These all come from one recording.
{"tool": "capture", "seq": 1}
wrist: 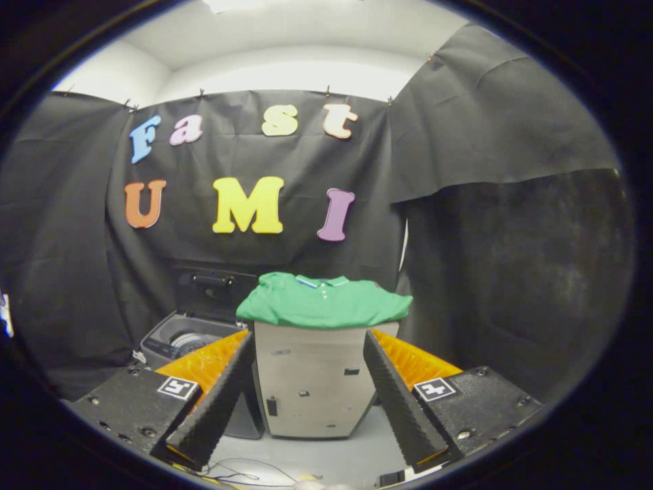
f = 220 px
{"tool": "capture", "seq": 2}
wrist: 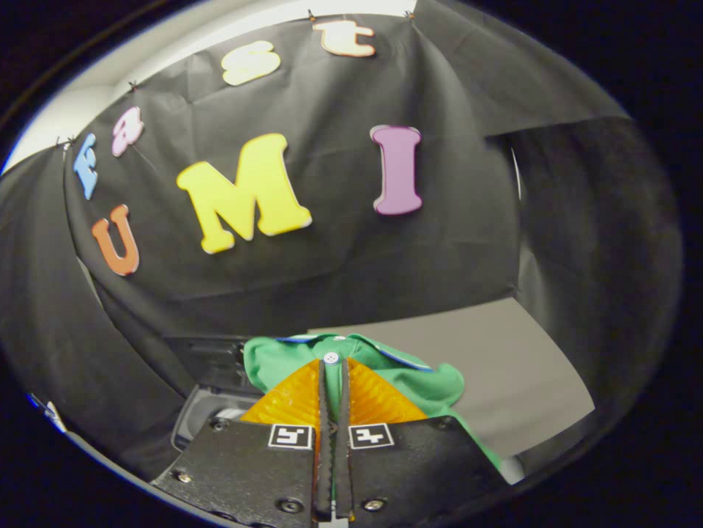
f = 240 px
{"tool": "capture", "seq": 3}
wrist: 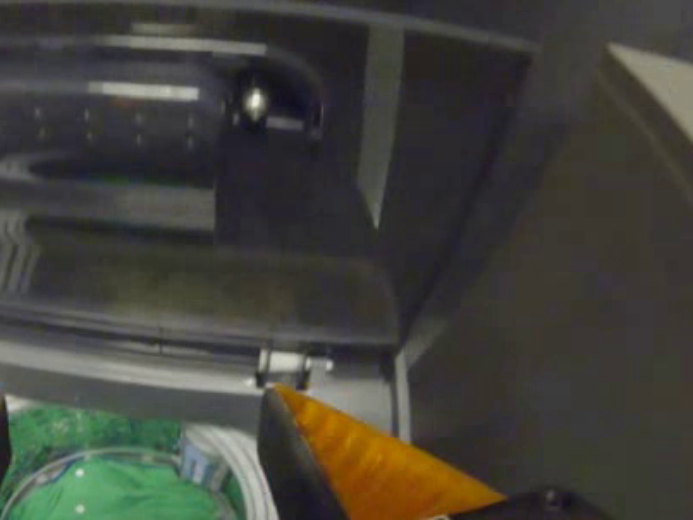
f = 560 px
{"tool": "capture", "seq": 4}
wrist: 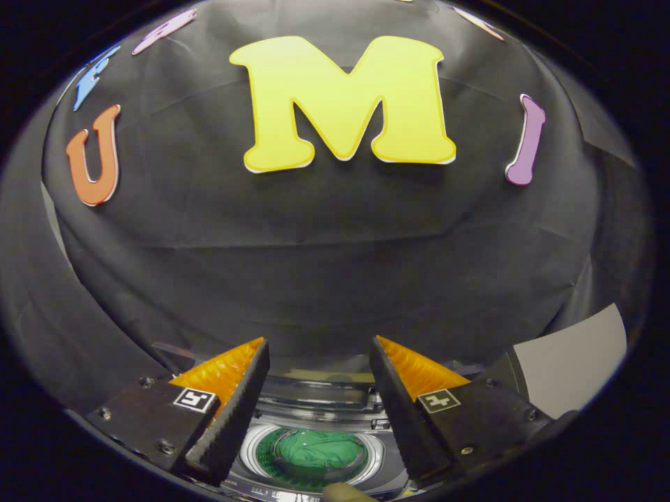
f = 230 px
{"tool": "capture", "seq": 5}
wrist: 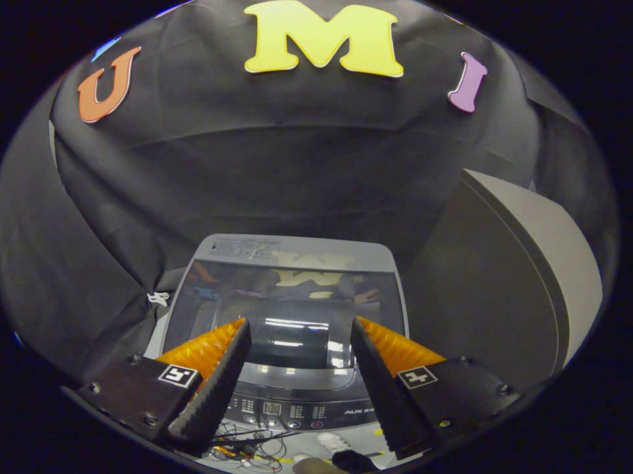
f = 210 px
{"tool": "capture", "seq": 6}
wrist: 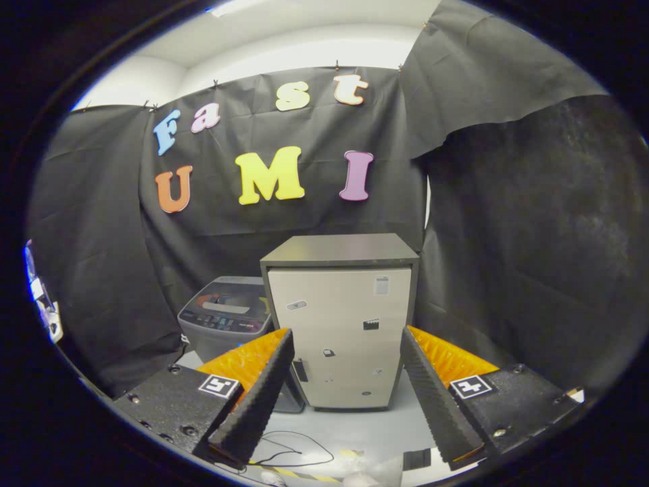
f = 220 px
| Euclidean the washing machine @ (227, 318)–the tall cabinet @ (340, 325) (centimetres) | 41 |
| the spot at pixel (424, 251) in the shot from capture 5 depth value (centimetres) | 35 |
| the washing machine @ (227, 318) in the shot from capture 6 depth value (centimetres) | 69 |
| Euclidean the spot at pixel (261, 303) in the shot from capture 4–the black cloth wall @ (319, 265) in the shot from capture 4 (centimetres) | 21 |
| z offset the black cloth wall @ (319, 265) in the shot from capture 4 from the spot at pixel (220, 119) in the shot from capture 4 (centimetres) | 19 |
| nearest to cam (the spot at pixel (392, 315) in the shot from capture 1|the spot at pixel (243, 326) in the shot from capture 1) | spot at pixel (392, 315) in the shot from capture 1 |
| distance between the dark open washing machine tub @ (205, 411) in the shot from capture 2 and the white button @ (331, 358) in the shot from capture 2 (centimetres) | 63 |
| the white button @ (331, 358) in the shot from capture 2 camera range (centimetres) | 13 |
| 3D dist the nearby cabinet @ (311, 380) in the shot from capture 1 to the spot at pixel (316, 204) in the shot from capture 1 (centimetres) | 87 |
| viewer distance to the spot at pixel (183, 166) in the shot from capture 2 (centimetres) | 52 |
